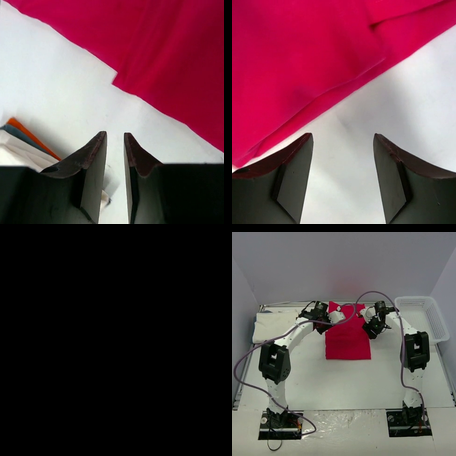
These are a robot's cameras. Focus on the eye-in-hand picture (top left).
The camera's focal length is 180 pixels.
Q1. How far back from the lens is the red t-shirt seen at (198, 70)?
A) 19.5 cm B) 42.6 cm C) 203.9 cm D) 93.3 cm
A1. A

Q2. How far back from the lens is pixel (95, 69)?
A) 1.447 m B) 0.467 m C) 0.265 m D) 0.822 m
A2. C

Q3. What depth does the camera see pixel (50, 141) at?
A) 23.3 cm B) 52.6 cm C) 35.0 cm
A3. C

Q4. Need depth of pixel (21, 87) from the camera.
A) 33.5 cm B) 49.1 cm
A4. A

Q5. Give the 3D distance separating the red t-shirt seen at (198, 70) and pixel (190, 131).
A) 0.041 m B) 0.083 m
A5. B

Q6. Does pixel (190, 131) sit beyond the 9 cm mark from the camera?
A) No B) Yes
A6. B

